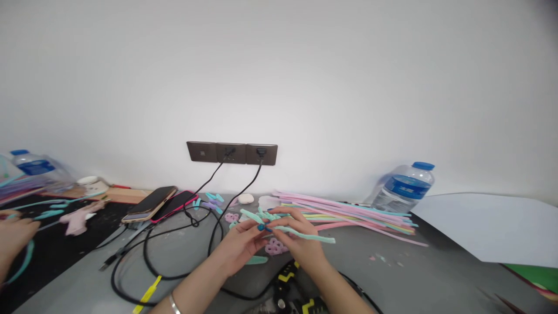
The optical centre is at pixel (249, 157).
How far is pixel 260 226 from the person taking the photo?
0.26 m

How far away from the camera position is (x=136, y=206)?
0.45m

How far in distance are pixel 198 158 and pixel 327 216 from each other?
42.2 centimetres

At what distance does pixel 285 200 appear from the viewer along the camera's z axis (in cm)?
42.0

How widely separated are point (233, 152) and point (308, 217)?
1.034ft

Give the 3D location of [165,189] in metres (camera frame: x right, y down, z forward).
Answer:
(-0.329, 0.167, 0.530)

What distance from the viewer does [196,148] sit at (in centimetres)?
38.9

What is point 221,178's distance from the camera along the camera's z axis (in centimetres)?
46.6

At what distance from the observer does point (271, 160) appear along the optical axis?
37.9 cm

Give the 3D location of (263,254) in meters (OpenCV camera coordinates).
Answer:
(0.031, 0.286, 0.304)

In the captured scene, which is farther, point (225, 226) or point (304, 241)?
point (225, 226)

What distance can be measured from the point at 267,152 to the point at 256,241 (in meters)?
0.27

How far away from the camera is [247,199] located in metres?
0.44

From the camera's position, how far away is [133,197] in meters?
0.49

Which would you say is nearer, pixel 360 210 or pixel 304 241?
pixel 304 241

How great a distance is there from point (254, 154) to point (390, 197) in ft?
1.32

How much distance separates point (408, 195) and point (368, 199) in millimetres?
121

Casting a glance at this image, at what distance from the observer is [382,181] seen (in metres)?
0.40

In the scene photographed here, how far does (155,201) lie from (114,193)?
0.20m

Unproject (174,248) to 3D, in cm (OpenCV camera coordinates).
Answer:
(-17.5, 27.9, 31.5)
